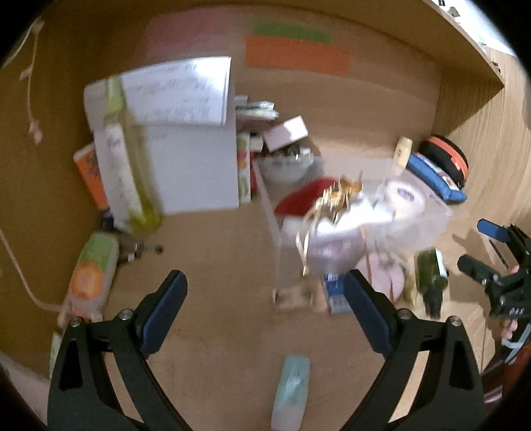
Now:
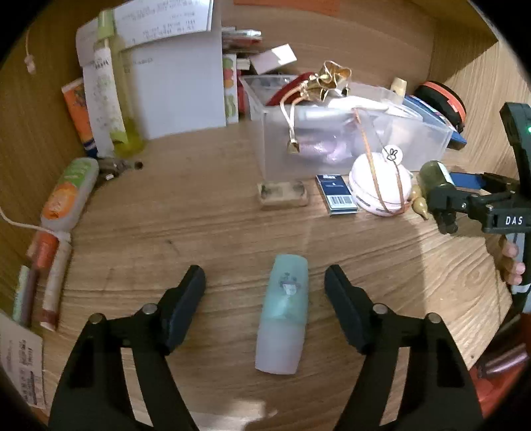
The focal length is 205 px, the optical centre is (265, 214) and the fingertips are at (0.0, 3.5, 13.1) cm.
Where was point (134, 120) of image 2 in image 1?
[150, 198]
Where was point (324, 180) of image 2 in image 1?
[328, 282]
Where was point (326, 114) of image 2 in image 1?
[335, 233]
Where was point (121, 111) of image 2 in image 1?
[137, 192]
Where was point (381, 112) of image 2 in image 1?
[386, 221]
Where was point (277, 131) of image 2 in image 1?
[291, 253]
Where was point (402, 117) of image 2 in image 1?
[404, 219]
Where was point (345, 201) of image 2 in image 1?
[345, 303]
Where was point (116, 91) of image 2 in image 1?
[131, 172]
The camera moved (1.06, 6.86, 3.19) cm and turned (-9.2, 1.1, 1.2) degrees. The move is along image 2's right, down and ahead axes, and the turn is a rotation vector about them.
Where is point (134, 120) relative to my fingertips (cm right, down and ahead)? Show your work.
Match in image 1: (150, 198)
Lens distortion: too large to triangulate
Depth: about 21.6 cm
Right of the camera: about -18.1 cm
Down from the camera: about -12.9 cm
From the fingertips = (right, down, depth) - fingertips = (-18.1, -12.9, 21.6) - (0.0, 3.5, 13.1) = (-18.1, -16.4, 8.5) cm
Between the fingers? no
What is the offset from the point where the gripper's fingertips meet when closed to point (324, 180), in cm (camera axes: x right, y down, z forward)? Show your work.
Match in image 1: (328, 282)
Lens distortion: too large to triangulate
Depth: about 18.4 cm
Right of the camera: about 5.5 cm
Down from the camera: about -3.2 cm
From the fingertips = (right, down, depth) - fingertips = (5.5, -3.2, 18.4) - (0.0, 3.5, 13.1) = (5.5, -6.7, 5.3) cm
Between the fingers? no
